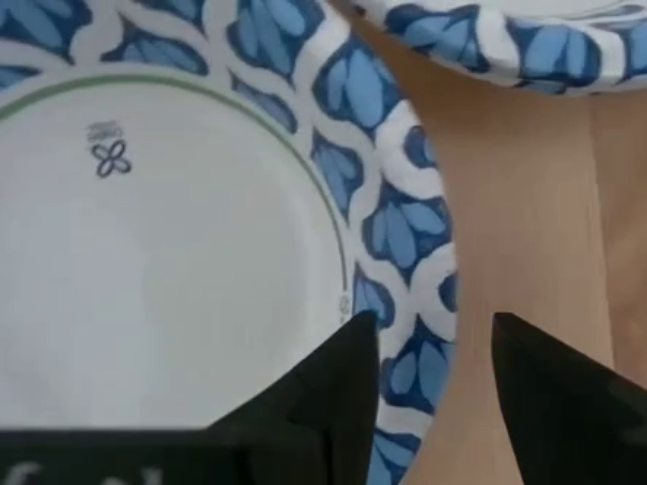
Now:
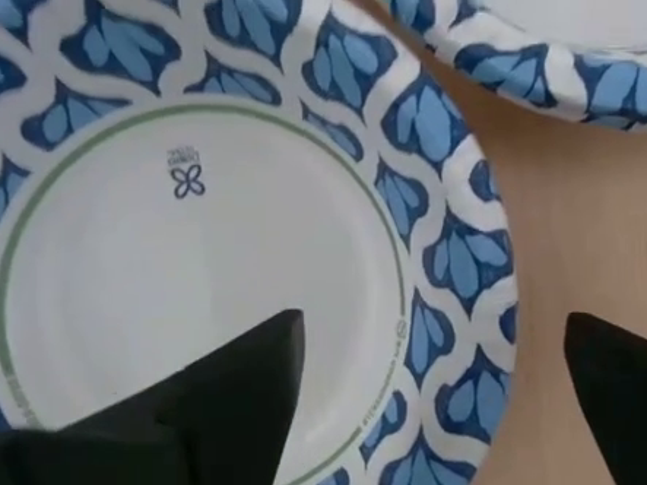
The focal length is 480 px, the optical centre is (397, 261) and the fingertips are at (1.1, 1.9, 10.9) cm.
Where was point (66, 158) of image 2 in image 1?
out of view
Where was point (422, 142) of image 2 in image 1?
[354, 108]
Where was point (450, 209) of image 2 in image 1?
[385, 177]
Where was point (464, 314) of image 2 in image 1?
[403, 285]
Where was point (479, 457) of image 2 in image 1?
[423, 429]
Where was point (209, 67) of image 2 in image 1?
[126, 33]
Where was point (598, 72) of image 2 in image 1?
[529, 34]
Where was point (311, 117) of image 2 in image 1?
[241, 87]
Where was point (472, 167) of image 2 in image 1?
[406, 132]
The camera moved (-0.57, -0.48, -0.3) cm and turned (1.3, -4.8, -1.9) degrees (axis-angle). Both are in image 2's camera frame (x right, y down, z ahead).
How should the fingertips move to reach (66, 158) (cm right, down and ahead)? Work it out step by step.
In image 1: out of view, so can't triangulate
Depth ≈ 14.8 cm
Right of the camera ≈ -10.4 cm
Down from the camera ≈ -3.2 cm
From the fingertips = (right, down, depth) - fingertips = (-10.4, -3.2, 14.8) - (1.1, 1.9, 10.9) = (-11.5, -5.1, 3.9) cm
If I closed now, would that point be between the fingertips? no
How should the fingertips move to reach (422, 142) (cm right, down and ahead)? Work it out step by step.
In image 1: (354, 108)
Lens distortion: small
Corrected for the turn = (354, 108) rotated by (-1.3, 4.8, 1.9) degrees = (399, 120)
Disparity in x = 399 - 422 = -23 px
Pixels from centre = 399 - 397 = 2 px
Depth = (focal length * move right - pixels from centre * move ahead) / disparity = (480 * (-0.57) - 2 * (-0.3)) / (-23) = (-273.6 - (-0.6)) / (-23) = -273 / (-23) = 11.9 cm
Right of the camera = (x - centre x) * depth / focal length = (422 - 397) * 11.9 / 480 = 0.6 cm
Down from the camera = (y - centre y) * depth / focal length = (142 - 261) * 11.9 / 480 = -3.0 cm
From the fingertips = (right, down, depth) - fingertips = (0.6, -3.0, 11.9) - (1.1, 1.9, 10.9) = (-0.5, -4.9, 1.0) cm
If I closed now, would that point be between the fingertips? no
